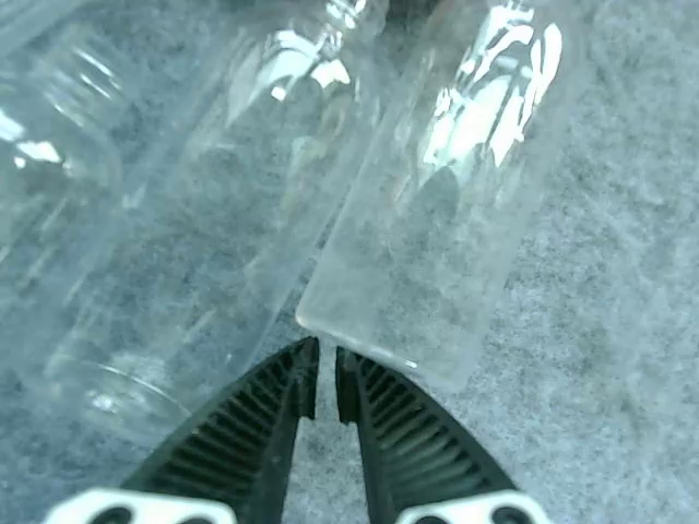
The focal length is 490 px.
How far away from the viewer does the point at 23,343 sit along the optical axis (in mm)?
118

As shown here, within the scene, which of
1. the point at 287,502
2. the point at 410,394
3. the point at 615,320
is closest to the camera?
the point at 410,394

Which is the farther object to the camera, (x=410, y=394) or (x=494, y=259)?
(x=494, y=259)

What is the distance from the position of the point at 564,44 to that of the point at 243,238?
0.366 feet

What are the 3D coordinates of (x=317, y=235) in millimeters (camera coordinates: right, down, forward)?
(-12, -7, 132)

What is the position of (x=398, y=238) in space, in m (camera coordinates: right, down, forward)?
(0.010, -0.007, 0.136)

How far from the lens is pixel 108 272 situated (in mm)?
122

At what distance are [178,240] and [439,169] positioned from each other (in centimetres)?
7.3

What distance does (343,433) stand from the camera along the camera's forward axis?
5.12 inches

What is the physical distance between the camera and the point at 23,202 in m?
0.120

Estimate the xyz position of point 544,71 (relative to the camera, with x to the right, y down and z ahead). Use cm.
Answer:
(5.4, -5.7, 14.7)

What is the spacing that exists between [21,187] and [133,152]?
27mm

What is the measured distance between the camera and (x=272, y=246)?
129 millimetres

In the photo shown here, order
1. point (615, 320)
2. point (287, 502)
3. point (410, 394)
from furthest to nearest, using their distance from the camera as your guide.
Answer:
point (615, 320), point (287, 502), point (410, 394)

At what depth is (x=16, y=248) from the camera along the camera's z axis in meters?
0.119

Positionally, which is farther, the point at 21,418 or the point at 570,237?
the point at 570,237

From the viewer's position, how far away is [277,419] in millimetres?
94

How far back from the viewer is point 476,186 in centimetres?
14.1

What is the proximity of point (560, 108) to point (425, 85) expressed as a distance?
4.2cm

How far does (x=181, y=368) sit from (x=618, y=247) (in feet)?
0.420

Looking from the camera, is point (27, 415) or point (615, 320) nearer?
point (27, 415)

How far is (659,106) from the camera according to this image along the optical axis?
0.505ft

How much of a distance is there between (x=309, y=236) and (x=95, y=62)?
0.070m
